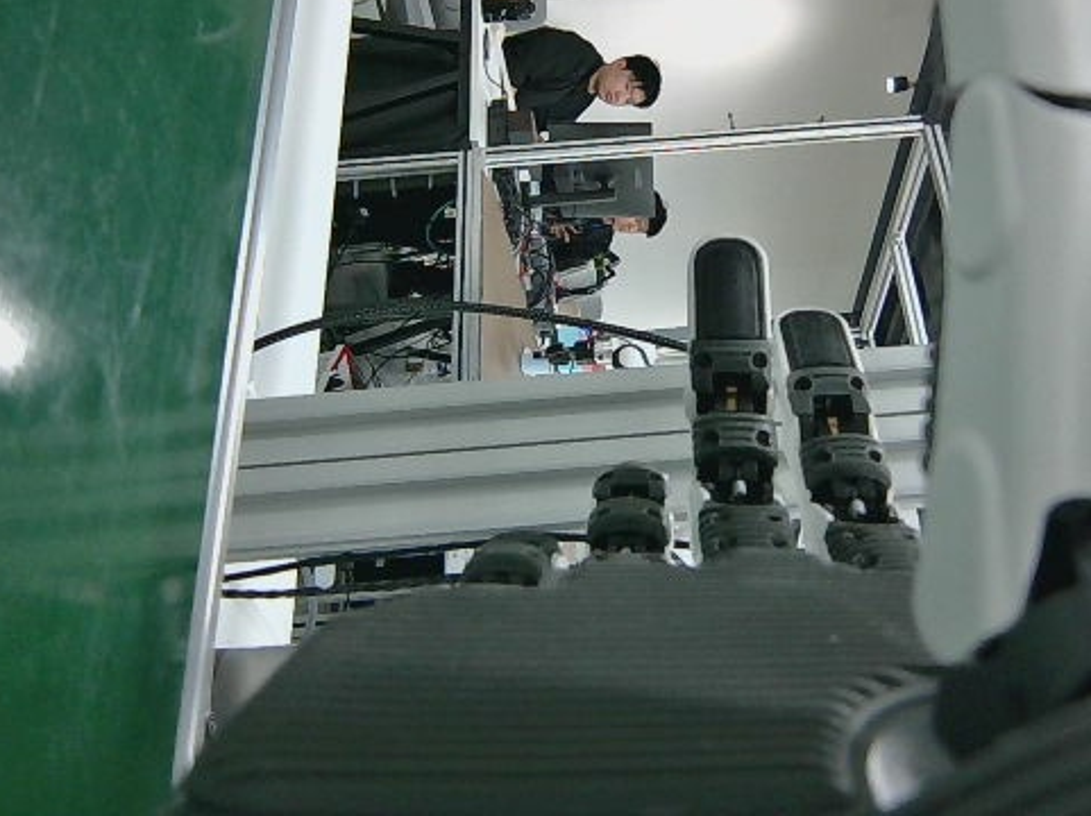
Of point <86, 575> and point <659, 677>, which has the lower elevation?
point <86, 575>
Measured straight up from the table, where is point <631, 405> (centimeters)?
about 10.7 cm
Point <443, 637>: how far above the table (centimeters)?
about 8.8 cm
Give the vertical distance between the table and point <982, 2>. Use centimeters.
about 14.2 cm
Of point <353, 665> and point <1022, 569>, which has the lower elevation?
point <353, 665>
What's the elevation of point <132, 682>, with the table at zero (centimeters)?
about 0.0 cm
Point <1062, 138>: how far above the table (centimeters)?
about 14.4 cm
